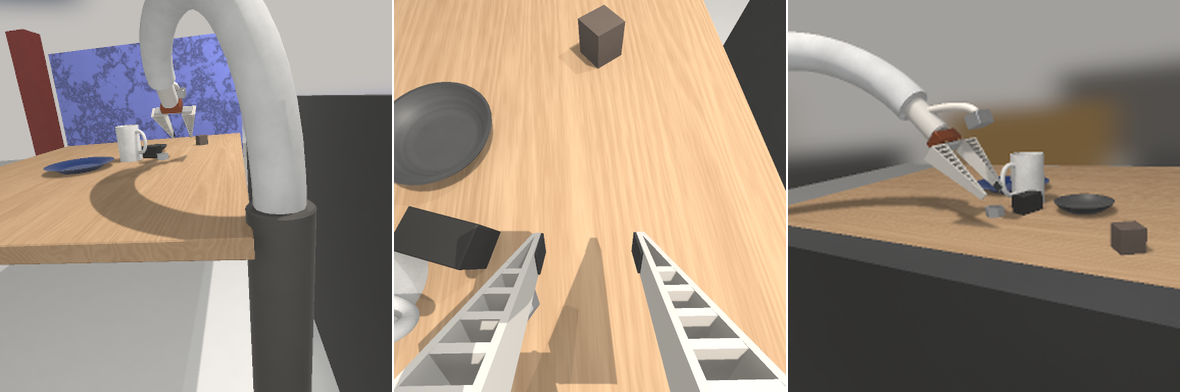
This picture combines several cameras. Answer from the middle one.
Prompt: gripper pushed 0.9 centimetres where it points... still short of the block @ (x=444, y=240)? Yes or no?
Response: Yes

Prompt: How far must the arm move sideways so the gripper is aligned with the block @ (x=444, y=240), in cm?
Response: Left 9.5 centimetres

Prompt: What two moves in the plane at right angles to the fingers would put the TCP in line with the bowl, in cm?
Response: Left 14.9 centimetres, then up 3.6 centimetres

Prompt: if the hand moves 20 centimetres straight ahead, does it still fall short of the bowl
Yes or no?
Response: No

